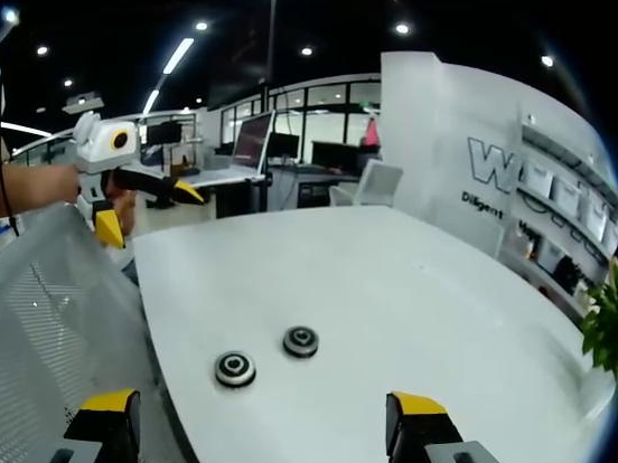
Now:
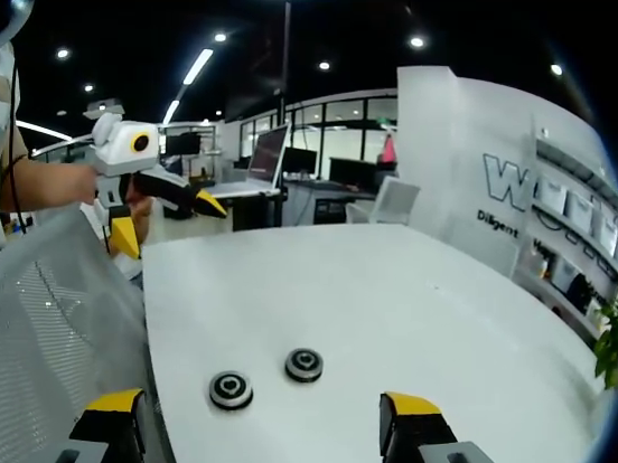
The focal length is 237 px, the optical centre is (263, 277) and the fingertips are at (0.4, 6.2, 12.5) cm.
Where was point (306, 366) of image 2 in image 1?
[302, 342]
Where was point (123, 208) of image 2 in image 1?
[106, 202]
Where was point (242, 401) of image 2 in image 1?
[246, 379]
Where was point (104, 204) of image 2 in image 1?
[88, 199]
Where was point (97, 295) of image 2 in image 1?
[90, 289]
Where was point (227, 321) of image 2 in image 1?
[223, 305]
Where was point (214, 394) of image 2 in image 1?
[219, 373]
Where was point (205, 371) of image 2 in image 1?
[208, 353]
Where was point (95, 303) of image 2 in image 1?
[88, 297]
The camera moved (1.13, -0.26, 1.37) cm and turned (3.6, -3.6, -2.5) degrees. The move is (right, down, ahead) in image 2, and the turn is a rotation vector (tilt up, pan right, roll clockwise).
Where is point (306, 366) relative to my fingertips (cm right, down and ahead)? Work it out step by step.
Same point in image 1: (302, 342)
Lens distortion: small
Corrected for the turn = (302, 342) rotated by (-3.6, 3.6, 2.5) degrees = (315, 361)
Shift in x = 315 - 306 = 9 px, too small to triangulate
Depth ≈ 23.9 cm
Right of the camera ≈ 4.6 cm
Down from the camera ≈ 9.5 cm
From the fingertips = (right, down, depth) - fingertips = (4.6, 9.5, 23.9) - (0.4, 6.2, 12.5) = (4.2, 3.3, 11.4) cm
Between the fingers? no
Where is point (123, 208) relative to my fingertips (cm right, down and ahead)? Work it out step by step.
Same point in image 1: (106, 202)
Lens distortion: too large to triangulate
Depth ≈ 22.5 cm
Right of the camera ≈ -15.7 cm
Down from the camera ≈ -7.8 cm
From the fingertips = (right, down, depth) - fingertips = (-15.7, -7.8, 22.5) - (0.4, 6.2, 12.5) = (-16.1, -14.0, 10.0) cm
Between the fingers? no
